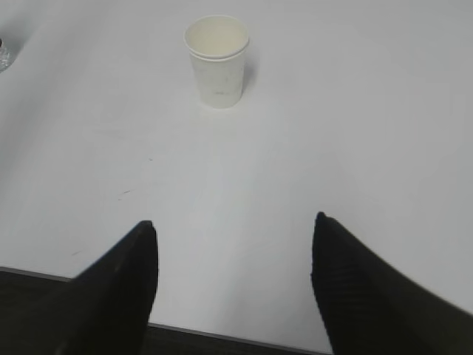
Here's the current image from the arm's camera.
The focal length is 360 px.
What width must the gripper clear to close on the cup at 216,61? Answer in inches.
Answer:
roughly 2.4 inches
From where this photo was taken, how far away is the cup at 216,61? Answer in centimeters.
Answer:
It's about 38.3 centimeters away.
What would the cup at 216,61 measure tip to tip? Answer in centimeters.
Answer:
Best guess, 10.3 centimeters.
